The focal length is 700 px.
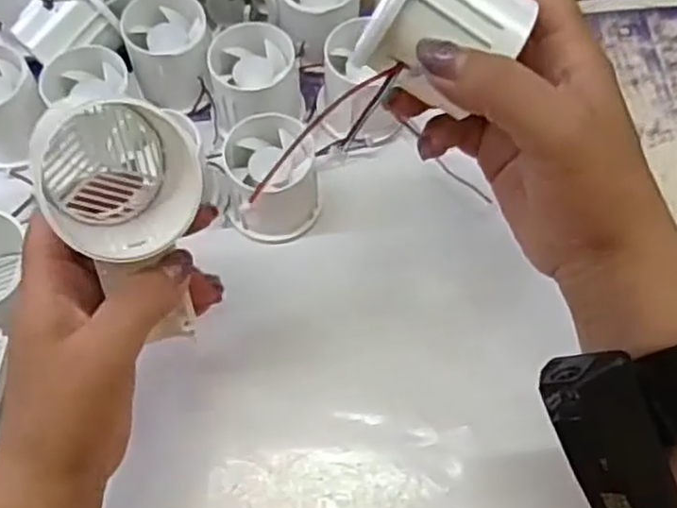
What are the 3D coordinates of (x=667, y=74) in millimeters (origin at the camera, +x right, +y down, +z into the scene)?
(209, -112, 477)

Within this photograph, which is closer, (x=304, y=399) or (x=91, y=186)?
(x=91, y=186)

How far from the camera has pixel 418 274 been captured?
1.289ft

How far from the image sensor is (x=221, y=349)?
0.372 metres

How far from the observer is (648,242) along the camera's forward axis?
0.883ft

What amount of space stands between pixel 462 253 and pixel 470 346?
0.051m

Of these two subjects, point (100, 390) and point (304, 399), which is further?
point (304, 399)

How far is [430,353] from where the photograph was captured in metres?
0.384

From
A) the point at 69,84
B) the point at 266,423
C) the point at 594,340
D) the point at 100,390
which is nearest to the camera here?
the point at 100,390

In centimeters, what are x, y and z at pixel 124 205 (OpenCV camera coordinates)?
(-9.6, -2.0, 31.1)

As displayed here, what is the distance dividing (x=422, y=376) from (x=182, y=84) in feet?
0.756

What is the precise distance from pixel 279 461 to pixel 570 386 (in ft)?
0.548

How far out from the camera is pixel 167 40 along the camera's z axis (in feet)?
1.446

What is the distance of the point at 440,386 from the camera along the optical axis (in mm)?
379

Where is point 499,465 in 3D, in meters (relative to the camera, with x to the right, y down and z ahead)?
(0.084, 0.113, 0.362)

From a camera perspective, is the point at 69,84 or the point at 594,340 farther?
the point at 69,84

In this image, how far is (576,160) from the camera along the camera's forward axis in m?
0.253

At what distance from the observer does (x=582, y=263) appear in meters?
0.281

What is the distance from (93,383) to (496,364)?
0.217 meters

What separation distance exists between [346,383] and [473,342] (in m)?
0.073

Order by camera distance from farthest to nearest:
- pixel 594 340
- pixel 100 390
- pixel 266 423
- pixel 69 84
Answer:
pixel 69 84
pixel 266 423
pixel 594 340
pixel 100 390

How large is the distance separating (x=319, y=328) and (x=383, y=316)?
37 millimetres

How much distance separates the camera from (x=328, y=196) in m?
0.432
